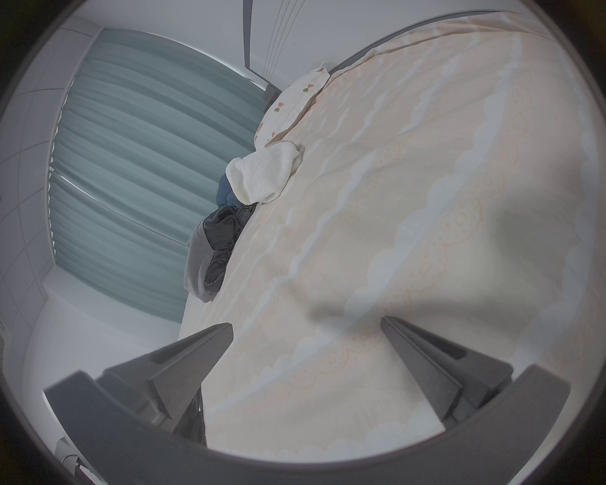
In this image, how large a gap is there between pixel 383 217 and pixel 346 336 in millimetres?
81

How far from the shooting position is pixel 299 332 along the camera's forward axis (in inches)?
4.85

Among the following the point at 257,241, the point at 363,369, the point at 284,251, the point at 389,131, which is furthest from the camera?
the point at 257,241

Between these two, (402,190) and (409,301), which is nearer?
(409,301)

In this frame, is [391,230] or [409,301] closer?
[409,301]

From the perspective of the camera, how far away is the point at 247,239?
350 millimetres

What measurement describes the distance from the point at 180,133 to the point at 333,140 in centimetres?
157.8

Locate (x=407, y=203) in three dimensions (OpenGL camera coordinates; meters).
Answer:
(0.067, 0.025, -0.092)

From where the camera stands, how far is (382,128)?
0.459 feet

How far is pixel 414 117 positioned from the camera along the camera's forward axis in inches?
4.22

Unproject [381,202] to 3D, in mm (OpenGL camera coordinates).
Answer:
(57, 29, -110)

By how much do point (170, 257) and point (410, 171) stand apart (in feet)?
7.243

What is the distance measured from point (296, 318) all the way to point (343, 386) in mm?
67

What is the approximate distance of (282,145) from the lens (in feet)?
0.946

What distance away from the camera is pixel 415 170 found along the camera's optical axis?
9.4 centimetres

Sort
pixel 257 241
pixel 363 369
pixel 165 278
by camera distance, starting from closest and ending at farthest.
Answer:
pixel 363 369
pixel 257 241
pixel 165 278

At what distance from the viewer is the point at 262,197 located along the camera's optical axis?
309 mm

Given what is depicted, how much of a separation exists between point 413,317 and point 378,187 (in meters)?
0.094

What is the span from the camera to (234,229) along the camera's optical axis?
42.7 cm

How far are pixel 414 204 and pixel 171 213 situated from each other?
1903mm

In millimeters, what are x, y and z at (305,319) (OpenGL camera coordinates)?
(2, -61, -123)

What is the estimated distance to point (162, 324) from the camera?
6.377ft

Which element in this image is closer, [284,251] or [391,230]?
[391,230]
